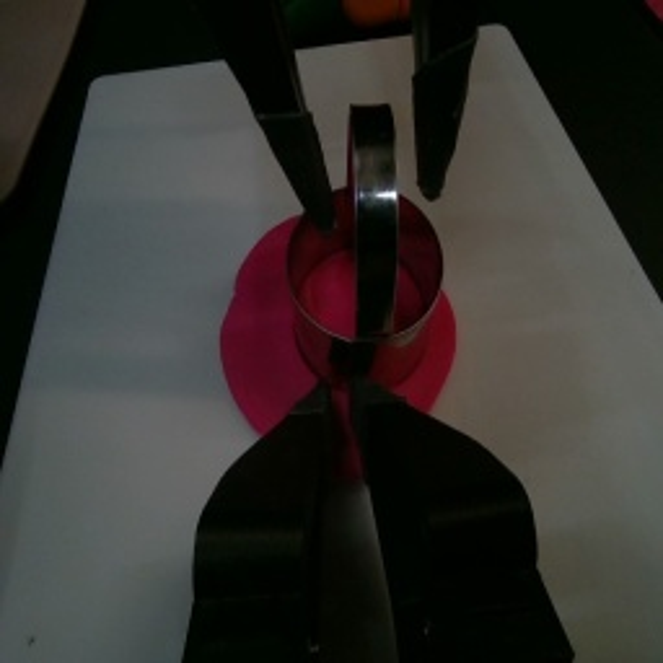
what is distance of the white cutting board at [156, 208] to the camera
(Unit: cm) 19.3 centimetres
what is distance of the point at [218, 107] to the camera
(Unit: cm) 22.4 centimetres
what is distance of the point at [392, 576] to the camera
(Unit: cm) 10.6 centimetres
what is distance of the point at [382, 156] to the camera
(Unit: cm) 11.6 centimetres
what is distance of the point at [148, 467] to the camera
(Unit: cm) 14.4 centimetres
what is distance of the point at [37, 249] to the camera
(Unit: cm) 18.4 centimetres
